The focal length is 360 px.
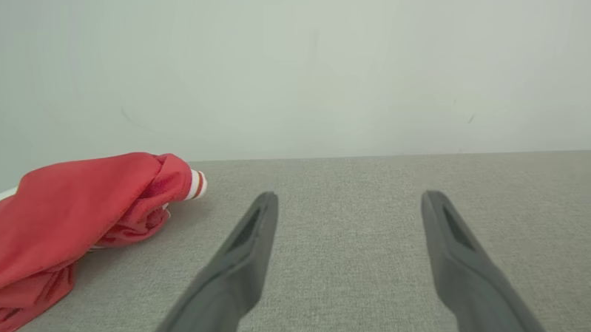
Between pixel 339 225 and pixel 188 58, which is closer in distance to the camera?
pixel 339 225

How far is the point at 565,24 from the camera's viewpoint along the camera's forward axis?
530 millimetres

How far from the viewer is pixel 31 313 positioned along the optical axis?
10.25 inches

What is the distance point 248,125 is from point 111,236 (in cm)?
36.5

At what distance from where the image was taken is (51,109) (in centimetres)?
65.6

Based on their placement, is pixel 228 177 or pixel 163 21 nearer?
pixel 228 177

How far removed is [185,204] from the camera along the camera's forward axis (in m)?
0.380

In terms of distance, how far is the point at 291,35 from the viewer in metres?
0.579

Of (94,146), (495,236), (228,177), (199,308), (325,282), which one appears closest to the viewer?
(199,308)

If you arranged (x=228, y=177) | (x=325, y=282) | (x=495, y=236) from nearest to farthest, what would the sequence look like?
(x=325, y=282) → (x=495, y=236) → (x=228, y=177)

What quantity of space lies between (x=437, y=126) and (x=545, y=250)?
38.2 centimetres

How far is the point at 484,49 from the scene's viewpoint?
0.557 metres

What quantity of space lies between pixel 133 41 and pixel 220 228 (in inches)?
16.21

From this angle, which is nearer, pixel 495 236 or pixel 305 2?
pixel 495 236

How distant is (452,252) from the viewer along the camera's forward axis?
0.080 metres

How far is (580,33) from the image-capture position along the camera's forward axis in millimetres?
532

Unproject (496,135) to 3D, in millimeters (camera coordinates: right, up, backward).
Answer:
(363, 57, -607)

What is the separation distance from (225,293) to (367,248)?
0.733ft

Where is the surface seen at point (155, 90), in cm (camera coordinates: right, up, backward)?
(-22.5, 12.3, -63.0)

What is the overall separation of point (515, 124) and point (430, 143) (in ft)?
0.512

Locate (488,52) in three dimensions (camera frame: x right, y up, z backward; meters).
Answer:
(0.315, 0.187, -0.558)

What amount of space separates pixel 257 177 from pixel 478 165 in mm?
266

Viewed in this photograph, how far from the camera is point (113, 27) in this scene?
23.61 inches
